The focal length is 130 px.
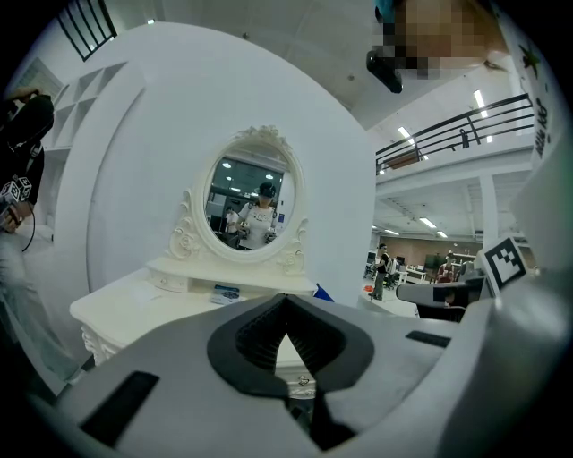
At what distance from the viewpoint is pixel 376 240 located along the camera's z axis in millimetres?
4735

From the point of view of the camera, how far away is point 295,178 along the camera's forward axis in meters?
0.70

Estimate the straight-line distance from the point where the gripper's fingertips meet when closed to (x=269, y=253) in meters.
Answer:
0.55

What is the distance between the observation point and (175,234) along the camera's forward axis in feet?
1.67

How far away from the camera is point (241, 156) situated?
0.62m

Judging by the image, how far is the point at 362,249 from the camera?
901 millimetres

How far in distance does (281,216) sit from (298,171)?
256 mm

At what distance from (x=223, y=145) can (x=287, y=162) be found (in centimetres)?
33.9

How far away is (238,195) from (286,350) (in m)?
0.65

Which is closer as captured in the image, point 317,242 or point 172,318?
point 172,318

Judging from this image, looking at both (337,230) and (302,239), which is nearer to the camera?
(302,239)

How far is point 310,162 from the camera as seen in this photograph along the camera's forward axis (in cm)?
72.9

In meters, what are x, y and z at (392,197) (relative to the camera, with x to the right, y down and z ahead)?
(2.752, -0.826, 2.934)

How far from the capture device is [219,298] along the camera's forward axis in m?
0.48

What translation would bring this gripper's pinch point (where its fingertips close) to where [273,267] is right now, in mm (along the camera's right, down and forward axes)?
(-71, 141, 547)

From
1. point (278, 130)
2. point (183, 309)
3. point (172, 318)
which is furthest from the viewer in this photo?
point (278, 130)

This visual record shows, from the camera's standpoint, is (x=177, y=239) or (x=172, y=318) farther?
(x=177, y=239)

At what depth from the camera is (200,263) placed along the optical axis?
1.780ft

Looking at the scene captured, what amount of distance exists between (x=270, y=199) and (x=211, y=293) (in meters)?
0.52

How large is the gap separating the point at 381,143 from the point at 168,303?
249.12 inches

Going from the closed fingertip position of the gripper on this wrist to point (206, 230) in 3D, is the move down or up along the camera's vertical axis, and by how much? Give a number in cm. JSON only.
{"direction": "up", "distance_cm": 4.8}

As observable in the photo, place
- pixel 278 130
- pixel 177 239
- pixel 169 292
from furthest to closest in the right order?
pixel 278 130 → pixel 177 239 → pixel 169 292

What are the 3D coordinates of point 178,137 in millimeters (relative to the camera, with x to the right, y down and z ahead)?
(-559, -479, 512)

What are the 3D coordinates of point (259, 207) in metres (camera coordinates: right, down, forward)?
(-0.137, -0.107, 0.672)

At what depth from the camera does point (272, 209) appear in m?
0.69

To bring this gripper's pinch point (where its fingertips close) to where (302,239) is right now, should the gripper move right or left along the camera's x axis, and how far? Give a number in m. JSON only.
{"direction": "right", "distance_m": 0.075}

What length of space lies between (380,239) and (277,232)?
567.0cm
